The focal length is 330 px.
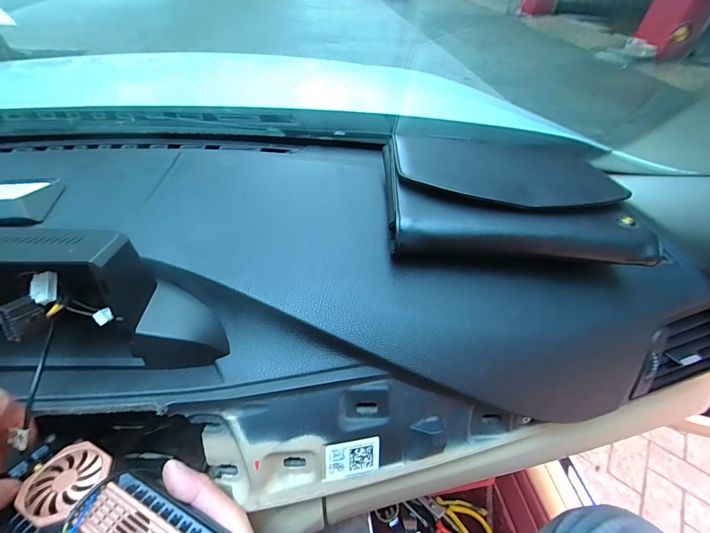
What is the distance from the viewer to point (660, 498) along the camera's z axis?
1.13 meters

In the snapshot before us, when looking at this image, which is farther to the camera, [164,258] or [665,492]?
[665,492]

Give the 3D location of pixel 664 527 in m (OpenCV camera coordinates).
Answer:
(1.009, 0.852, 1.084)

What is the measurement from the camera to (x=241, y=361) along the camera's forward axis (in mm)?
257

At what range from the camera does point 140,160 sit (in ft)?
1.27

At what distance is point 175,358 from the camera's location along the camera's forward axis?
25.2cm

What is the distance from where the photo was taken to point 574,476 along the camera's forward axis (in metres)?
0.74

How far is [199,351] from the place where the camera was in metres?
0.25

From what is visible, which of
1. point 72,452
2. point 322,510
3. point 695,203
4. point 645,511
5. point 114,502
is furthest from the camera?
point 645,511

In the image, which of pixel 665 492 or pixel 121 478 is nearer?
pixel 121 478

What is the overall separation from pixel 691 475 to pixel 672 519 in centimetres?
20.4

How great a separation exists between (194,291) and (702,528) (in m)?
1.73

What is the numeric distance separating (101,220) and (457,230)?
318 mm

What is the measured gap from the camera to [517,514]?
72.9 centimetres

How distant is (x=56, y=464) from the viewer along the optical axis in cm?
21.8

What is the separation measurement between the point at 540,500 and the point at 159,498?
801mm

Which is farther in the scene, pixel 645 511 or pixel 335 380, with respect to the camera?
pixel 645 511

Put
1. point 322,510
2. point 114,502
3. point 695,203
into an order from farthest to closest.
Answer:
1. point 695,203
2. point 322,510
3. point 114,502

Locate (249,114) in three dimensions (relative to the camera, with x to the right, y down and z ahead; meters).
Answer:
(-0.138, -0.198, 0.434)

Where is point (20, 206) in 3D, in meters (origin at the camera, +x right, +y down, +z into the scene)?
(-0.291, -0.052, 0.290)

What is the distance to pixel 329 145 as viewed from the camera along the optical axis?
45.4 cm

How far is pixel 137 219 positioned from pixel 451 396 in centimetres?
32.4

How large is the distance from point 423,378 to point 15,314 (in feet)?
0.89
